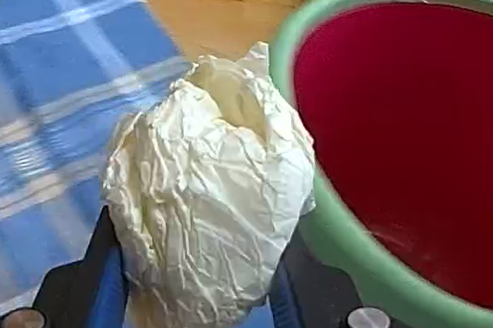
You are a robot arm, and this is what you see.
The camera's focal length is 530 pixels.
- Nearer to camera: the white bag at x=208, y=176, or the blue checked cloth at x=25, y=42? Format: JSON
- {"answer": "white bag"}
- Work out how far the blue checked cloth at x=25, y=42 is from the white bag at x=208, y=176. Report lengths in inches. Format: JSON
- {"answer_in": 8.9}
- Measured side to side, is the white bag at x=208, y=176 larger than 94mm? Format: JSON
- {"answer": false}
